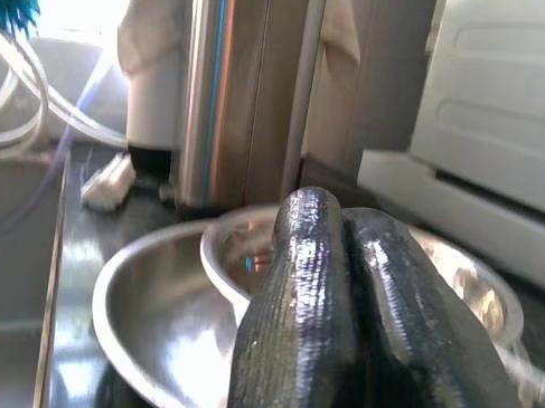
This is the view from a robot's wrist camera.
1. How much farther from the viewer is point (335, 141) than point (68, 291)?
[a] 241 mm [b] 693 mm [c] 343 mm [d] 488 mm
d
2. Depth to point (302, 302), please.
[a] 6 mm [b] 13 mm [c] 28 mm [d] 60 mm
d
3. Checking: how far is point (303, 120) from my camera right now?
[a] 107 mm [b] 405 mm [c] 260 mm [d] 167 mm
b
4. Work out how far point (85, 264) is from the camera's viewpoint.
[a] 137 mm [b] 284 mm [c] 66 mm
b
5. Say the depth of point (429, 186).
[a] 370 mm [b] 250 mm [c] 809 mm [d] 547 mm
d
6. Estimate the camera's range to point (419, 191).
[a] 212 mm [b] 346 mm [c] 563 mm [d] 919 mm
c
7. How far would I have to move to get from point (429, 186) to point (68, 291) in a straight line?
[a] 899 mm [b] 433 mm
b
